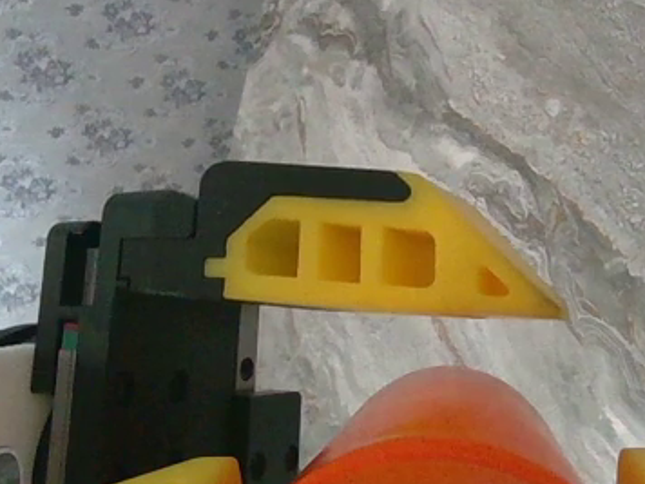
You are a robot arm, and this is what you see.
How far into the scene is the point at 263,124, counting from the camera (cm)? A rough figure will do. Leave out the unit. 66
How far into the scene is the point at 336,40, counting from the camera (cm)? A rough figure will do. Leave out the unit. 56
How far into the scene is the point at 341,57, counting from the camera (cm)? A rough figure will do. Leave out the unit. 56
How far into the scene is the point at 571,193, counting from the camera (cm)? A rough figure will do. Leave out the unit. 38
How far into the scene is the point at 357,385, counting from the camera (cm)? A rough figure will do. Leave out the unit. 54
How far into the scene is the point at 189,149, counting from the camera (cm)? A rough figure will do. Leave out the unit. 77
